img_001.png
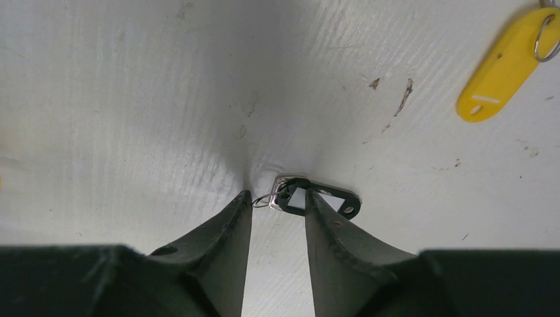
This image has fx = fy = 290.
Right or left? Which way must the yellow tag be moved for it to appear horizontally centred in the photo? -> left
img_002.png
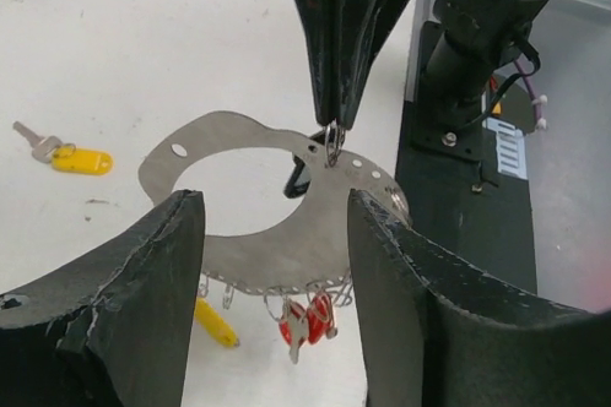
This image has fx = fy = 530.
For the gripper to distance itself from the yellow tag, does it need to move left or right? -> right
